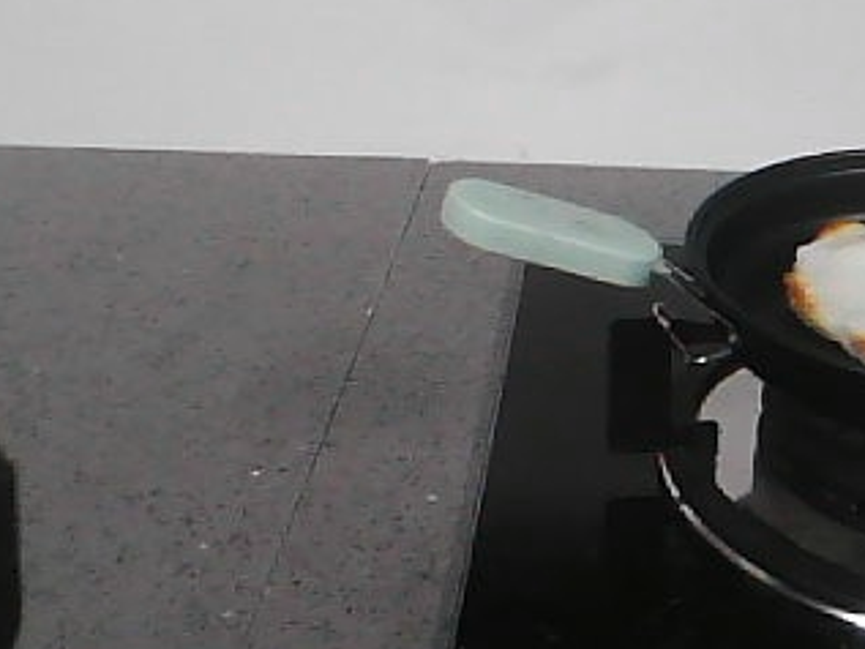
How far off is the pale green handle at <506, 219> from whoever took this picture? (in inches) 14.6in
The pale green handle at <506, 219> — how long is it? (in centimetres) 6.4cm
